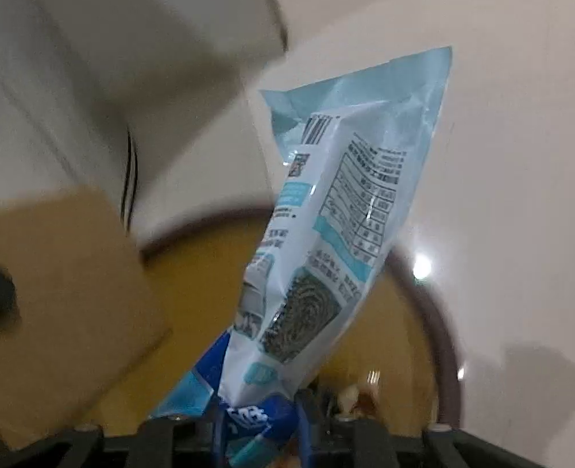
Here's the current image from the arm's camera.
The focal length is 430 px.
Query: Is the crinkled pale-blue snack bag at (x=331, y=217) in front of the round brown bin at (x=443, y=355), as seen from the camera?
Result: yep
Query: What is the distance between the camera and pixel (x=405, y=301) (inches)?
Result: 8.9 inches
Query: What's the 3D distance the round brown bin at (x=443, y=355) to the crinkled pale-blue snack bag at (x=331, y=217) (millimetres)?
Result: 116 millimetres
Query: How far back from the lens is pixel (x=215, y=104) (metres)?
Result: 0.833 metres
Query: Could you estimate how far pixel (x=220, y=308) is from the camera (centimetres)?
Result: 33.0 centimetres
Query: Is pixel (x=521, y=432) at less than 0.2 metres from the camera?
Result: nope
